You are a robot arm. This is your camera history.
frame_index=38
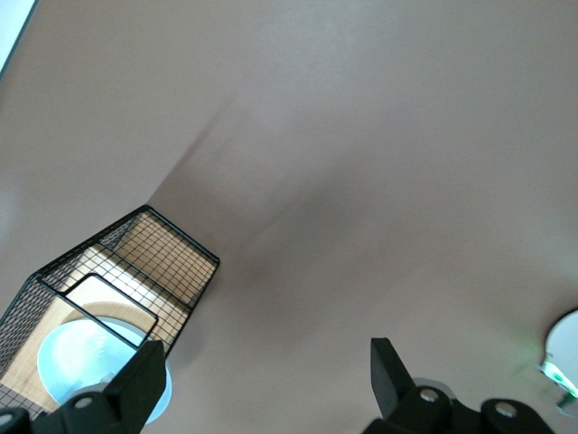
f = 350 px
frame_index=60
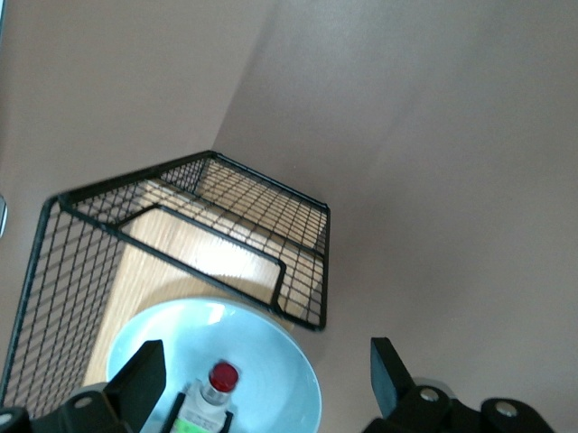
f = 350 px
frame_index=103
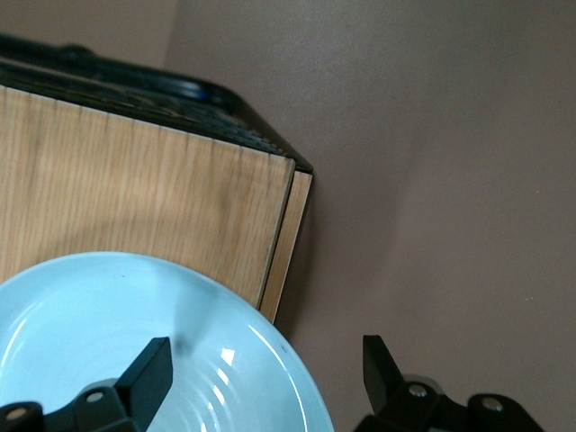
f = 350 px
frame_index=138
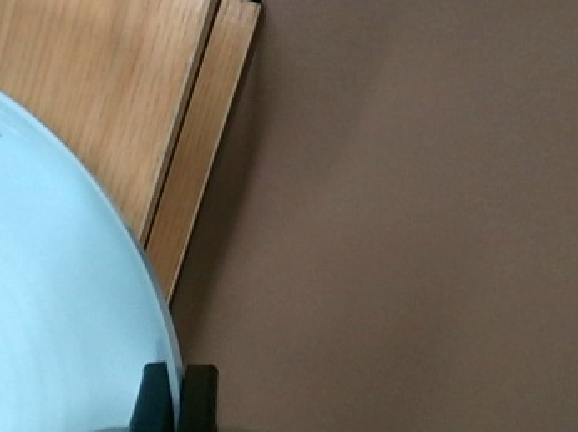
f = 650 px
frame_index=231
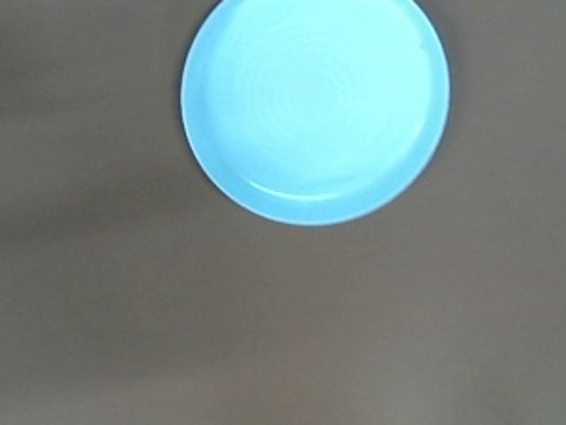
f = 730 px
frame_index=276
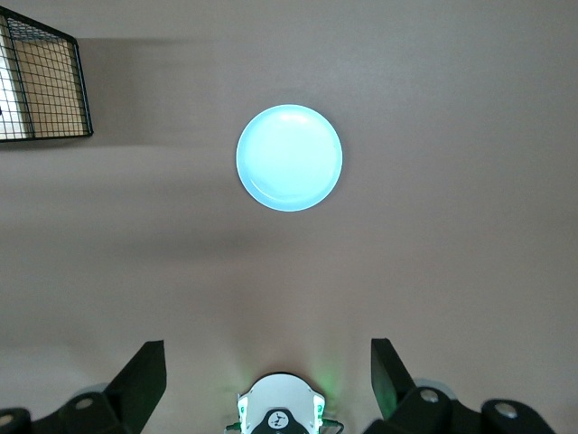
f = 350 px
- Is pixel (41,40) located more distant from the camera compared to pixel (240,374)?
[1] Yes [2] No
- [2]
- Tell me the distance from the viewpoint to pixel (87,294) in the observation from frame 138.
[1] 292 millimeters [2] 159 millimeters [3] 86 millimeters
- [2]
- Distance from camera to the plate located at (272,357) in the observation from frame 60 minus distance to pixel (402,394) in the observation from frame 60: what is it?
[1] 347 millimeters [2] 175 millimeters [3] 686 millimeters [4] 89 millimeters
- [2]
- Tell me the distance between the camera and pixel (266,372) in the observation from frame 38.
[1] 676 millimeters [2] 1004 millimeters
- [1]
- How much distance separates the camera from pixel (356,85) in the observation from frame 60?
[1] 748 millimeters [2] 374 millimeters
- [2]
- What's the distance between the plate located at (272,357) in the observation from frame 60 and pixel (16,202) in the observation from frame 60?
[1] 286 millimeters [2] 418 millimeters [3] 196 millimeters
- [2]
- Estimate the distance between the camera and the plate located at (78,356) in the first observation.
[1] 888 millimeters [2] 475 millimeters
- [2]
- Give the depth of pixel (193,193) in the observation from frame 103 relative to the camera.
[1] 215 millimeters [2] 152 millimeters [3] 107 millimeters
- [2]
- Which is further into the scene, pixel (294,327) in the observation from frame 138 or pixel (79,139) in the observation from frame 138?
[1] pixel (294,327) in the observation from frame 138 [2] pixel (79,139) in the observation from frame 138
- [1]
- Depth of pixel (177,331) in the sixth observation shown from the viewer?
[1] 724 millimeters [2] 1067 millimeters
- [1]
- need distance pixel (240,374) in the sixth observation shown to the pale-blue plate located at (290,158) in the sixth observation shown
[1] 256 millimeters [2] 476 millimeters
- [2]
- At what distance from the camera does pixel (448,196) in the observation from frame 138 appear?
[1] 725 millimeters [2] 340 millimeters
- [2]
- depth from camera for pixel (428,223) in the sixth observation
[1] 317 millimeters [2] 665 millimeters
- [2]
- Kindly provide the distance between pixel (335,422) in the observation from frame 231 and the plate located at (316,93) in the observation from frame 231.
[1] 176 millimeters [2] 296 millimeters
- [2]
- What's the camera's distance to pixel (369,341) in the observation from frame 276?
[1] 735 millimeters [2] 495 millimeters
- [1]
